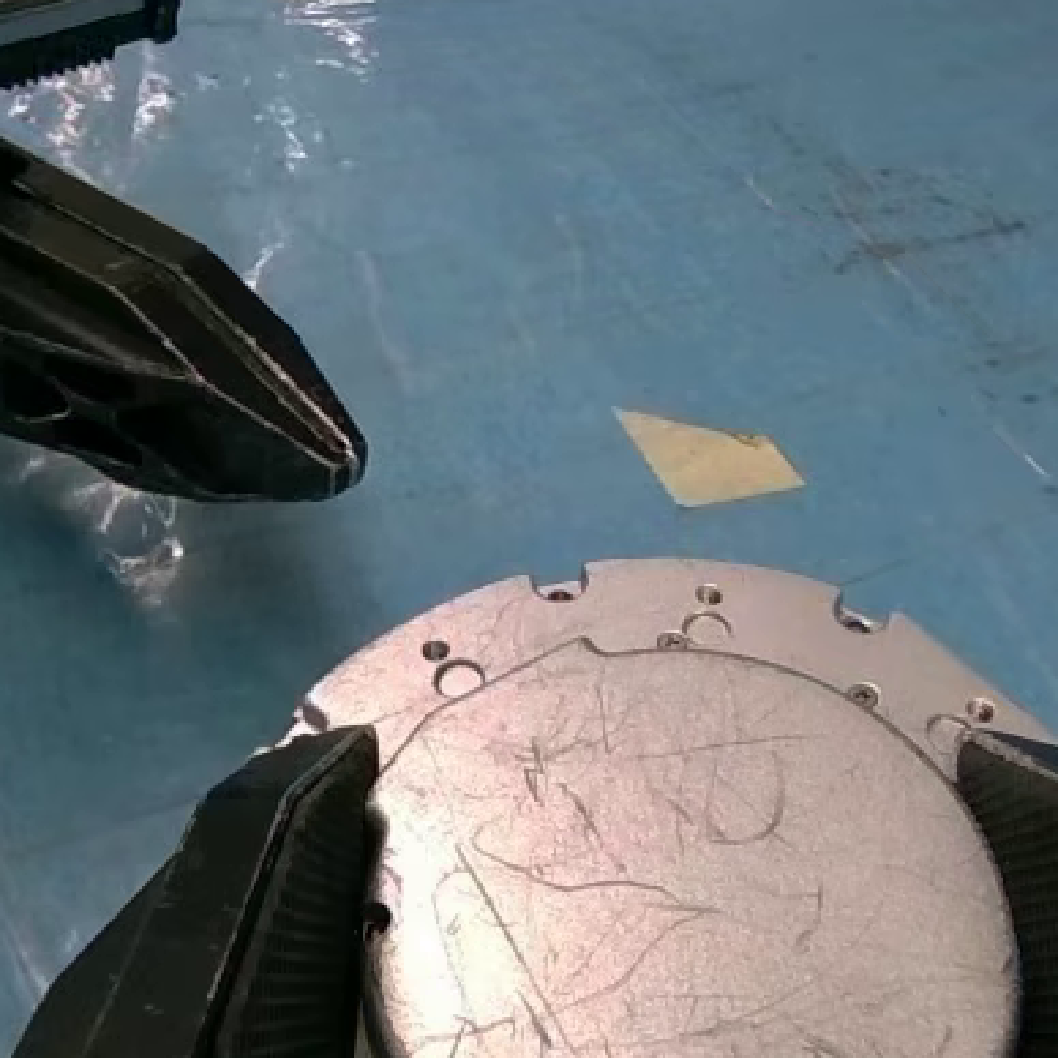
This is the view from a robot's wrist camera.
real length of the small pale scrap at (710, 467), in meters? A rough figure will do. Somewhere around 0.03 meters.
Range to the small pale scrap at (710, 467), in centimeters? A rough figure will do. I'd estimate 19 centimeters.
